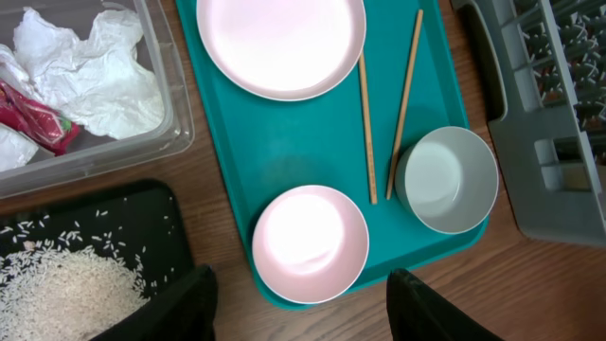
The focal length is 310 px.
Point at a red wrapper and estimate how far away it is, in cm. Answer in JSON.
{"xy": [26, 115], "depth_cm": 27.0}
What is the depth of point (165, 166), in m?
0.330
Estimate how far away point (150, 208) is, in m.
0.324
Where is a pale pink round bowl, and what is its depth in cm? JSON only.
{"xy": [310, 240], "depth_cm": 35.3}
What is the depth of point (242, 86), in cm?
32.2
